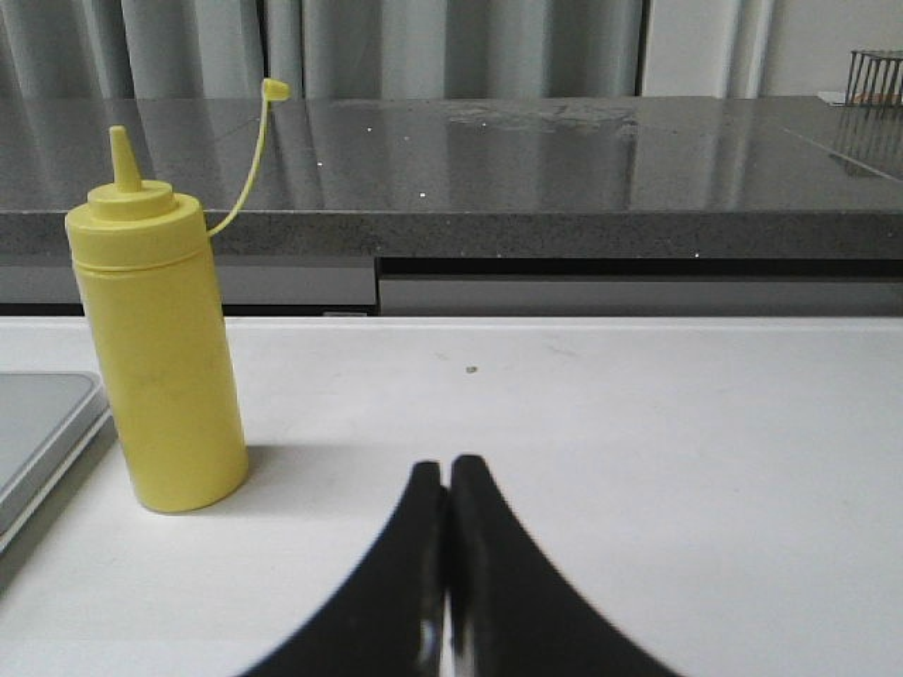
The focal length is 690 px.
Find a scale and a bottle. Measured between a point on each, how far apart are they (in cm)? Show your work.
Scale: pixel (51, 412), depth ≈ 40.7 cm
Bottle: pixel (143, 254), depth ≈ 31.5 cm
Offset across the image ≈ 12.4 cm
Depth offset = 40.7 - 31.5 = 9.2 cm
Straight-line distance = √(offset across the image² + depth offset²) = √(12.4² + 9.2²) = 15.4 cm
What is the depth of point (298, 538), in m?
0.363
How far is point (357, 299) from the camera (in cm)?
61.1
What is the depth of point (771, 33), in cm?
106.2
